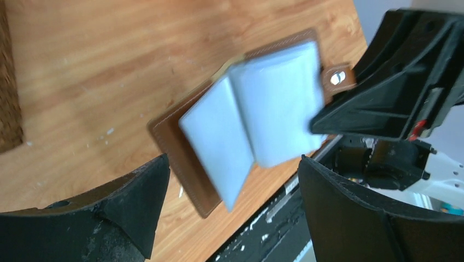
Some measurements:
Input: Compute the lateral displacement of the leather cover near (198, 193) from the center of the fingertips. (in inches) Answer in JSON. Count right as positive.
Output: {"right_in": -1.1}
